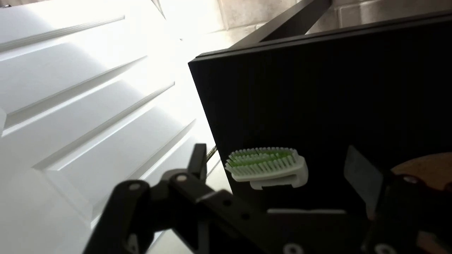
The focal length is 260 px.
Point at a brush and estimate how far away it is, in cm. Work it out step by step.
Pixel: (266, 169)
Edge pixels: (227, 171), (307, 165)
Apparent size = √((307 - 227)² + (171 - 165)²) = 80 px
Actual size ≈ 10.3 cm
Distance = focal length · actual size / apparent size = 260 · 10.3 / 80 = 33.5 cm
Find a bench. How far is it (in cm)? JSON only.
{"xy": [317, 98], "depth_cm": 27.8}
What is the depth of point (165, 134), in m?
0.92
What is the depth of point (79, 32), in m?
0.81
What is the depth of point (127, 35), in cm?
93.3
